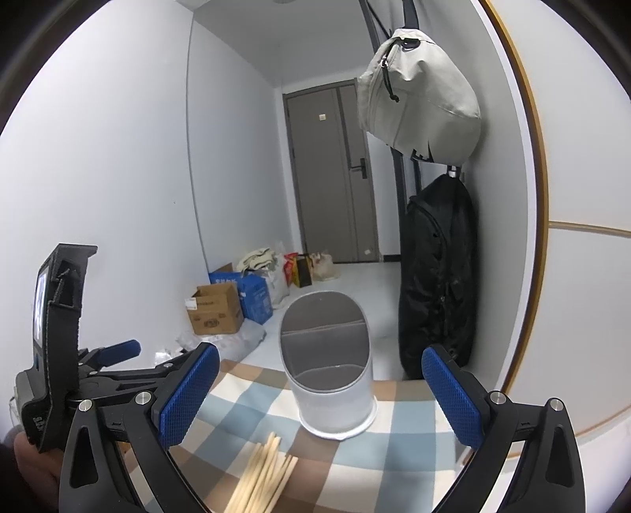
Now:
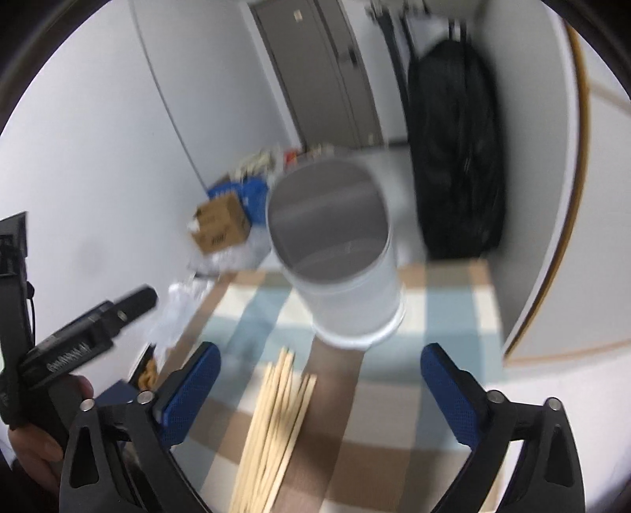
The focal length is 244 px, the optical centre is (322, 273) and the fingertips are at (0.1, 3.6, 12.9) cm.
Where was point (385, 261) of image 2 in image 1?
[364, 377]
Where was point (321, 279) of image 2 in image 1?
[313, 388]
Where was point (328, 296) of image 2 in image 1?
[315, 397]
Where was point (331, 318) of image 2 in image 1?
[315, 415]
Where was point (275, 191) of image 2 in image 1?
[287, 313]
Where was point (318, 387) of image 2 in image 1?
[299, 465]
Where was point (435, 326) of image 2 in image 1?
[399, 429]
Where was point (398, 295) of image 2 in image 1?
[371, 403]
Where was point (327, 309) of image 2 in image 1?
[313, 408]
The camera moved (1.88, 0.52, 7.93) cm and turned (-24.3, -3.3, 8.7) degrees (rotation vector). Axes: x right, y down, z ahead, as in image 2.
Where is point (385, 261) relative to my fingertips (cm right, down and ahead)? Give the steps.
Same point in image 1: (364, 377)
Lens distortion: small
With the camera's turn undone = (364, 377) rotated by (24.3, 3.3, -8.7) degrees = (382, 261)
Shift in x = 382 − 385 = -3 px, too small to triangulate
Depth by eye ≈ 19.5 cm
Right of the camera = (x − centre x) × depth / focal length = (385 − 322) × 19.5 / 244 = 5.0 cm
Down from the camera = (y − centre y) × depth / focal length = (261 − 273) × 19.5 / 244 = -1.0 cm
Offset = (right, down, depth) − fingertips = (5.0, -1.0, 19.5) − (0.1, 3.6, 12.9) = (4.9, -4.6, 6.6) cm
Would the fingertips close on that exact spot? no
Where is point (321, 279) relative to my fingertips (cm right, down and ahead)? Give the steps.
Same point in image 1: (313, 388)
Lens distortion: too large to triangulate
Depth by eye ≈ 21.1 cm
Right of the camera = (x − centre x) × depth / focal length = (321 − 322) × 21.1 / 244 = -0.1 cm
Down from the camera = (y − centre y) × depth / focal length = (279 − 273) × 21.1 / 244 = 0.5 cm
Offset = (right, down, depth) − fingertips = (-0.1, 0.5, 21.1) − (0.1, 3.6, 12.9) = (-0.2, -3.1, 8.2) cm
Would the fingertips close on that exact spot? no
